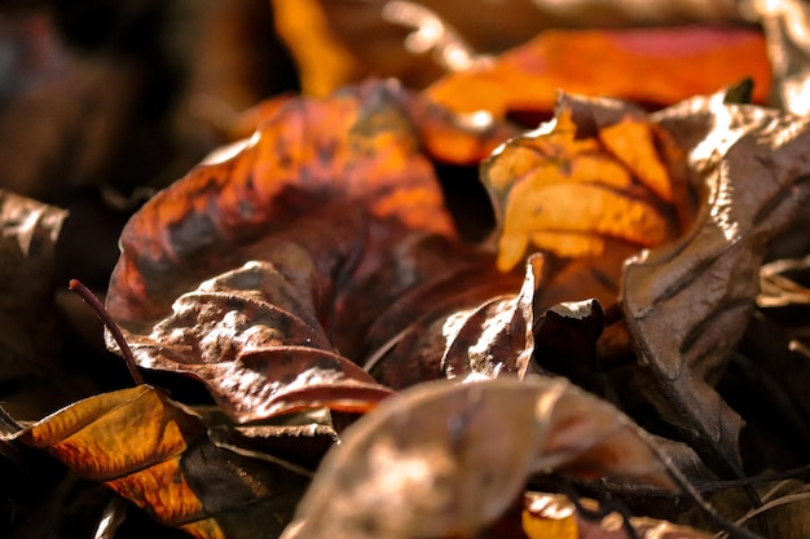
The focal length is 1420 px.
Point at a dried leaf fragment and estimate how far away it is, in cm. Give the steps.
Position in the image: (610, 67)
Edge pixels: (426, 91), (765, 52)
Size in pixels = √((765 − 426)² + (91 − 52)²) = 341 px
True size ≈ 7.4 cm
Distance = focal length × true size ÷ size in pixels = 1420 × 7.4 ÷ 341 = 30.8 cm
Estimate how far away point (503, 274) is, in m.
0.25
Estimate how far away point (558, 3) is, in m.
0.35
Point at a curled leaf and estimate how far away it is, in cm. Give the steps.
Position in the image: (294, 248)
Edge pixels: (142, 365), (453, 116)
Size in pixels = √((453 − 142)² + (365 − 116)²) = 398 px
True size ≈ 6.9 cm
Distance = focal length × true size ÷ size in pixels = 1420 × 6.9 ÷ 398 = 24.6 cm
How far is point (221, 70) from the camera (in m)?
0.40
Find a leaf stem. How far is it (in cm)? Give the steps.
Position in the image: (109, 326)
Edge pixels: (76, 279), (142, 383)
Size in pixels = √((142 − 76)² + (383 − 279)²) = 123 px
True size ≈ 1.8 cm
Distance = focal length × true size ÷ size in pixels = 1420 × 1.8 ÷ 123 = 20.8 cm
